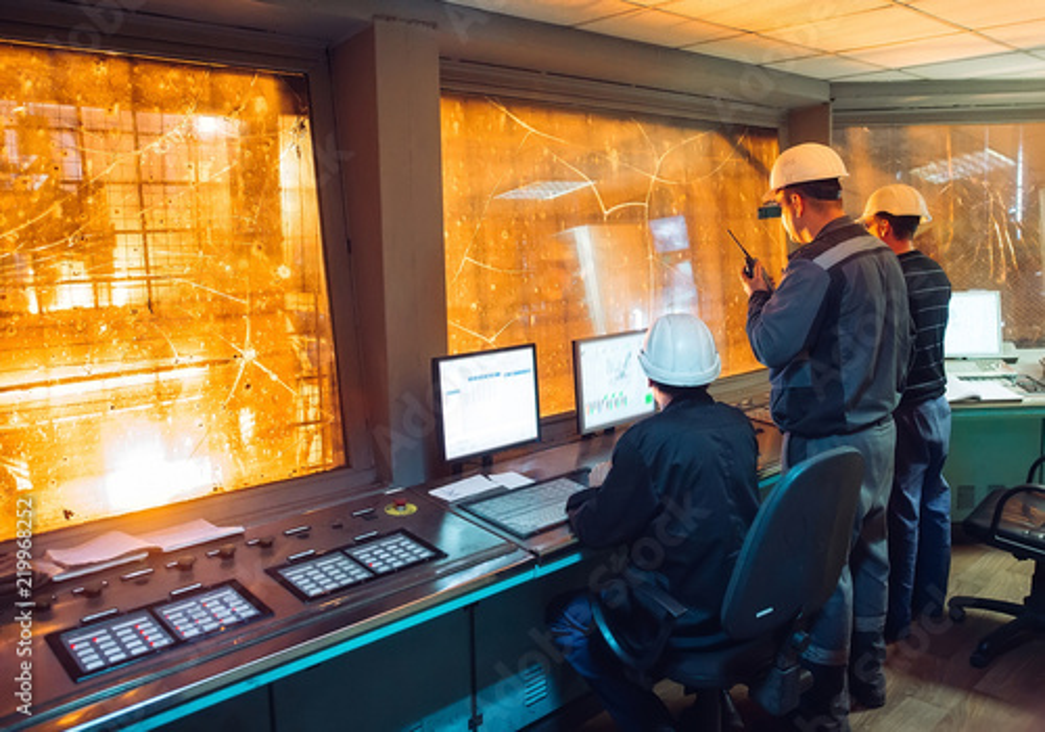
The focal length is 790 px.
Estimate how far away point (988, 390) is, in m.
3.486
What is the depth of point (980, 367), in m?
3.850
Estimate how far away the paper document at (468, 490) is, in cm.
236.2
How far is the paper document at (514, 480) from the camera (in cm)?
243.8
